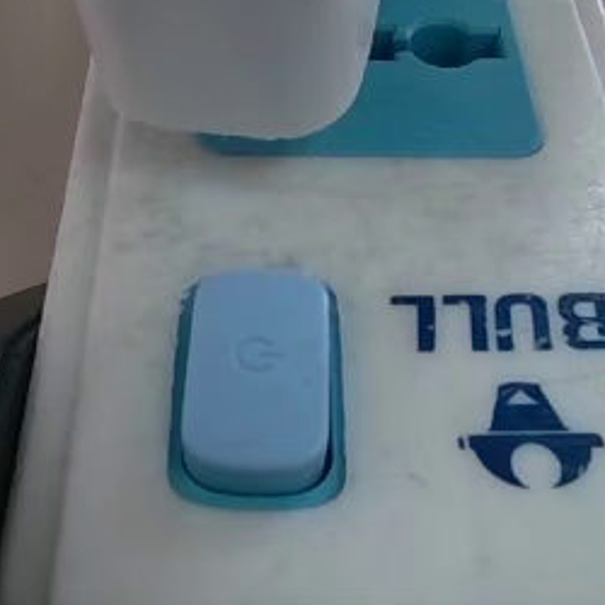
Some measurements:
closer to camera (the pale blue switch at (x=255, y=385) vs the blue socket panel at (x=451, y=68)) ... The pale blue switch.
the pale blue switch at (x=255, y=385) to the blue socket panel at (x=451, y=68) straight line ... 4.6 centimetres.
the pale blue switch at (x=255, y=385) physical width ... 1.1 centimetres.
